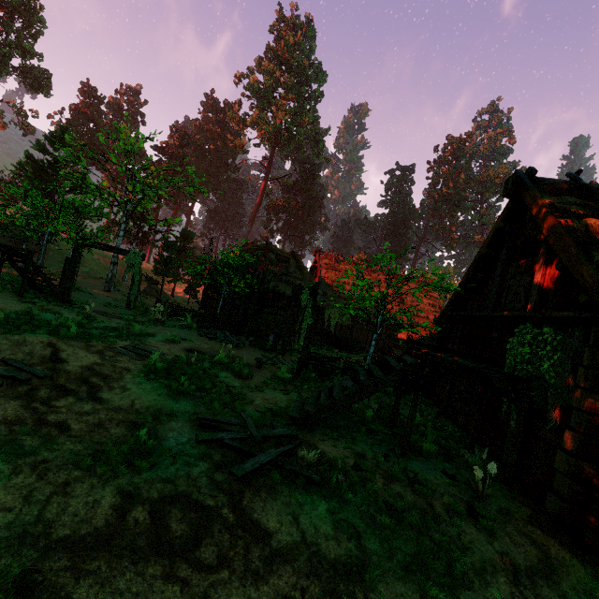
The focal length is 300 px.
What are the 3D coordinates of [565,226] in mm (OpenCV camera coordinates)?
(6109, -1664, 6871)

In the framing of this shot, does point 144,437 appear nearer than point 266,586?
No

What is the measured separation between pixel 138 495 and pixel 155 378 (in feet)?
13.9

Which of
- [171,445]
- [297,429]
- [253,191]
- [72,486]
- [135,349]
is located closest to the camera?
[72,486]

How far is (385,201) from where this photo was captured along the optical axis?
6769 centimetres

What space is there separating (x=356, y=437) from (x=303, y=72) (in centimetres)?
6522

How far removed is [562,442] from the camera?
5617mm

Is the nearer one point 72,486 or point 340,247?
point 72,486

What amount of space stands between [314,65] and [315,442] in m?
65.4

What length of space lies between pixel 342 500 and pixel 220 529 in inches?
75.1

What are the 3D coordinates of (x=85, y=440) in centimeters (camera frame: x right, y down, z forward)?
(-334, 220, 468)

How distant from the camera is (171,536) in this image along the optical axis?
3.35m

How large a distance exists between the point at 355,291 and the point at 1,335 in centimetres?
1069

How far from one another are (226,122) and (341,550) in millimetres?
69660

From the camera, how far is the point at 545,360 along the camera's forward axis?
6.36 meters

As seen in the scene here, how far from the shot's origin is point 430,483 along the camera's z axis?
5.59 m

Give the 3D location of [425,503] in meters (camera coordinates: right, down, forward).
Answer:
(2.10, 3.40, 5.01)

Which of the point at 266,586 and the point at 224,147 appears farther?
the point at 224,147

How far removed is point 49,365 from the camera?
22.5ft

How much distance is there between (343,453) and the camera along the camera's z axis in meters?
5.90

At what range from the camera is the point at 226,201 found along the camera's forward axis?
63.7 metres

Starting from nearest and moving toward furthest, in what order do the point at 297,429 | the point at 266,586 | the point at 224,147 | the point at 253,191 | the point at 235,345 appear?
the point at 266,586 → the point at 297,429 → the point at 235,345 → the point at 224,147 → the point at 253,191

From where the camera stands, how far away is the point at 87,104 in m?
46.6
